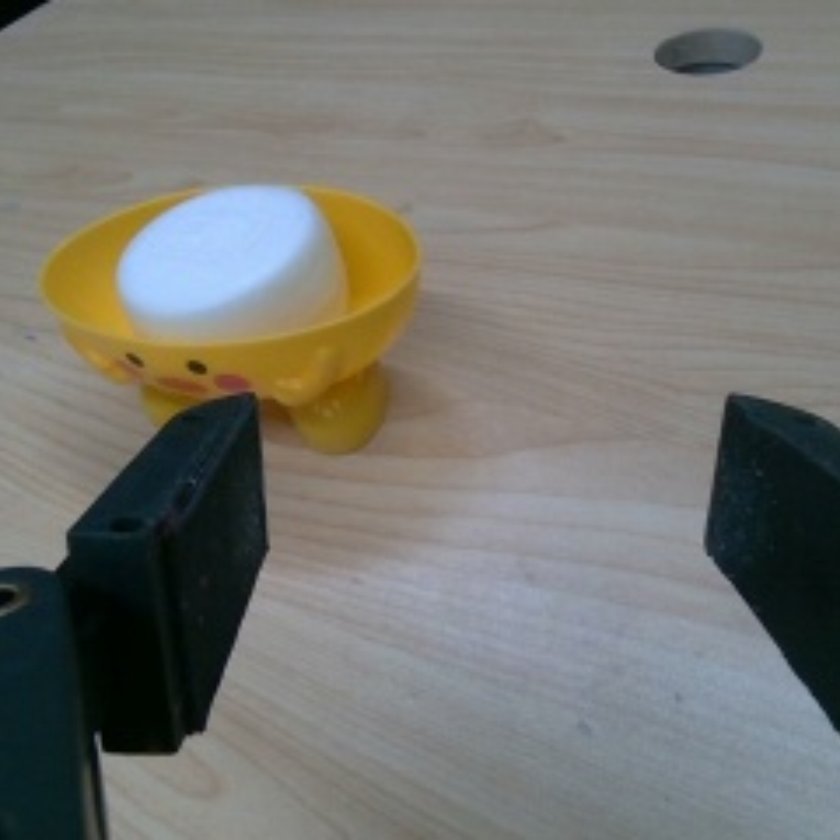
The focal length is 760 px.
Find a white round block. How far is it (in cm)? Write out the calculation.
Pixel: (232, 264)
Endpoints: (116, 280), (337, 248)
Span in the image = √((337 - 116)² + (280 - 248)²) = 223 px
Actual span ≈ 6.4 cm
Distance = focal length · actual span / span in the image = 760 · 6.4 / 223 = 21.8 cm
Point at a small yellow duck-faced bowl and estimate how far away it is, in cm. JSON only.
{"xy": [292, 369], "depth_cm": 20.5}
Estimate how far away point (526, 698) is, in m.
0.18
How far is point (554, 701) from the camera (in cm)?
17.8
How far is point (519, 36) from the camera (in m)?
0.42
